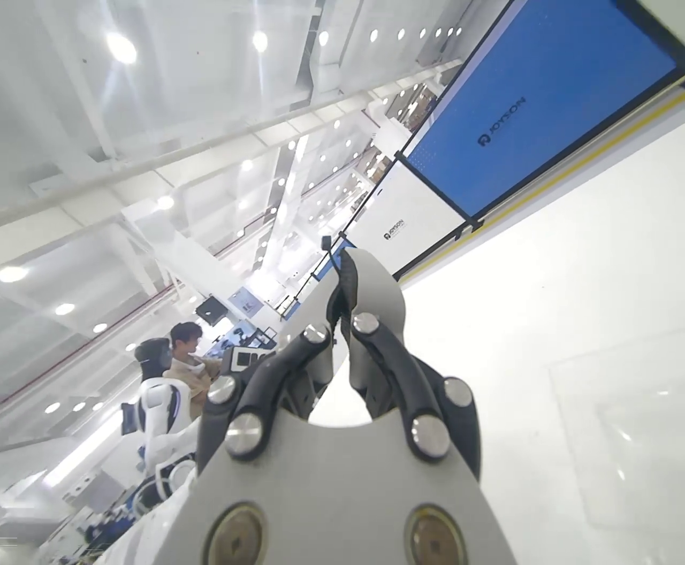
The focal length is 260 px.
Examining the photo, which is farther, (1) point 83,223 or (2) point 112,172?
(2) point 112,172

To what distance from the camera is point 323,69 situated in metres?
5.123

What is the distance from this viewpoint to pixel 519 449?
19.6 centimetres

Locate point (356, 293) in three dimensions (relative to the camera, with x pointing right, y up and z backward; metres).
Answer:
(0.005, -0.010, -0.103)

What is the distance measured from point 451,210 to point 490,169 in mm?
471

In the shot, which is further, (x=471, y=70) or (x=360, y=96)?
(x=360, y=96)

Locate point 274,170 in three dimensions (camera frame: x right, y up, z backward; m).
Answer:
(-1.711, 2.381, -5.741)

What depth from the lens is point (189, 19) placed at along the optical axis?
3227mm

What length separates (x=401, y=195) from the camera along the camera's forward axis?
2522 mm

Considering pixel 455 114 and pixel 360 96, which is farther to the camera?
pixel 360 96

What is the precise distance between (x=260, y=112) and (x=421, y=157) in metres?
4.355

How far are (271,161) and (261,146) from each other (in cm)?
66.8

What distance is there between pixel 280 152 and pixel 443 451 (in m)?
6.405

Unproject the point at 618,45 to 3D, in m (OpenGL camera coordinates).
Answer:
(1.490, 1.236, -1.308)

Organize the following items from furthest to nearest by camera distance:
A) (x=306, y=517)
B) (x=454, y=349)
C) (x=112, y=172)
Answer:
(x=112, y=172), (x=454, y=349), (x=306, y=517)

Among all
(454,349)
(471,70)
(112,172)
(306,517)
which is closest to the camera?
(306,517)

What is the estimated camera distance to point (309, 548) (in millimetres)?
43

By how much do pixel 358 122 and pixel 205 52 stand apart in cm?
382.7

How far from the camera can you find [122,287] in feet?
14.950

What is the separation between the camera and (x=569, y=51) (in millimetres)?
1413

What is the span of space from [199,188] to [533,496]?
18.640 feet

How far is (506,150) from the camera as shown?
5.935ft

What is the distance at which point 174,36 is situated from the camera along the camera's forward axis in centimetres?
324.8
